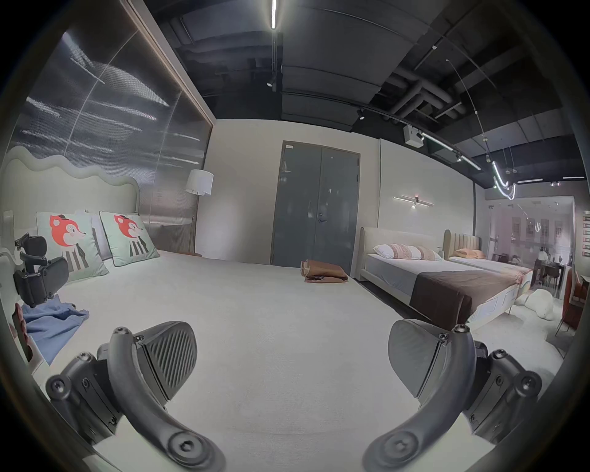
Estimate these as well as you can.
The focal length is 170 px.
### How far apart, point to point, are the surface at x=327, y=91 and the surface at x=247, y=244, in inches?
Around 107.8 in, point to point.

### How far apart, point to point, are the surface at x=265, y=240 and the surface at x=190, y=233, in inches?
Around 50.4 in, point to point.

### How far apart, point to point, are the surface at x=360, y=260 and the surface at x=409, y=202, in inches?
Around 66.3 in, point to point.

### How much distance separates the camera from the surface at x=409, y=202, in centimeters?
Its depth is about 310.3 cm.

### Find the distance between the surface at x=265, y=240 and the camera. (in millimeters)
About 2923 mm from the camera.

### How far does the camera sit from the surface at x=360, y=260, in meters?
Roughly 2.956 m.

